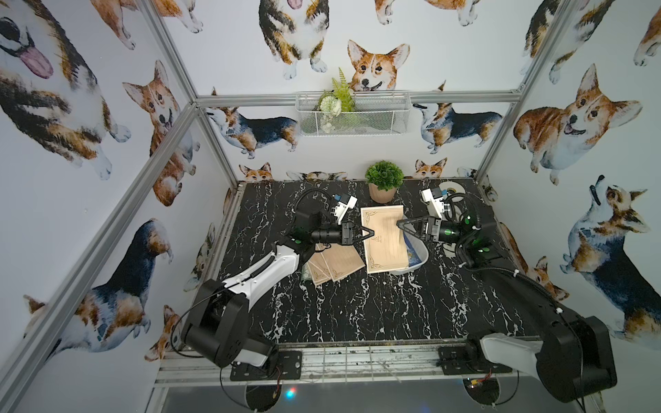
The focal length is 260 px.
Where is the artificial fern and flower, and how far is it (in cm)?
(331, 104), 83.7 cm
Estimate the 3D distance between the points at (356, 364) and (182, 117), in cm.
96.7
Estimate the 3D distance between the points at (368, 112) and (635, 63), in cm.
65.8
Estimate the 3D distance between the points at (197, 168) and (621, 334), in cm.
134.7
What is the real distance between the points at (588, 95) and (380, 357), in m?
0.96
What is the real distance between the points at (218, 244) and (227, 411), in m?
0.58
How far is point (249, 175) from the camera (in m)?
1.25
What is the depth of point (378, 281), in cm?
91.7
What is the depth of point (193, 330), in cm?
44.4
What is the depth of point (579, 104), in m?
0.75
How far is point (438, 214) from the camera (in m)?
0.67
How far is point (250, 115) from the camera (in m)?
1.01
